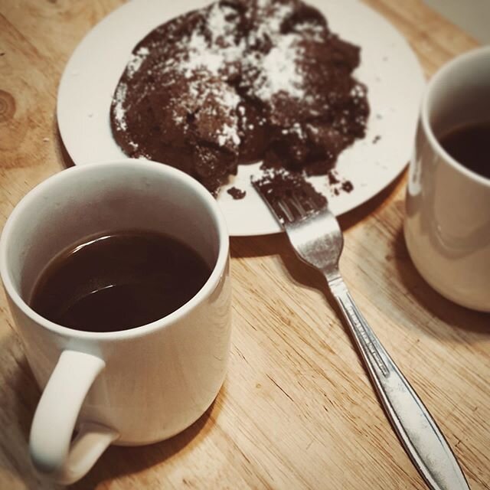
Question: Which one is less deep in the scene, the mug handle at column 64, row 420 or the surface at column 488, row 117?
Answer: the mug handle at column 64, row 420

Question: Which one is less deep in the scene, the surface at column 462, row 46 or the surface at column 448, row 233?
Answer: the surface at column 448, row 233

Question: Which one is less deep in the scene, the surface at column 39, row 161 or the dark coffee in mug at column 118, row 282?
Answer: the dark coffee in mug at column 118, row 282

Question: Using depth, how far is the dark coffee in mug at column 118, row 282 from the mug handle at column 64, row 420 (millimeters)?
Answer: 90 mm

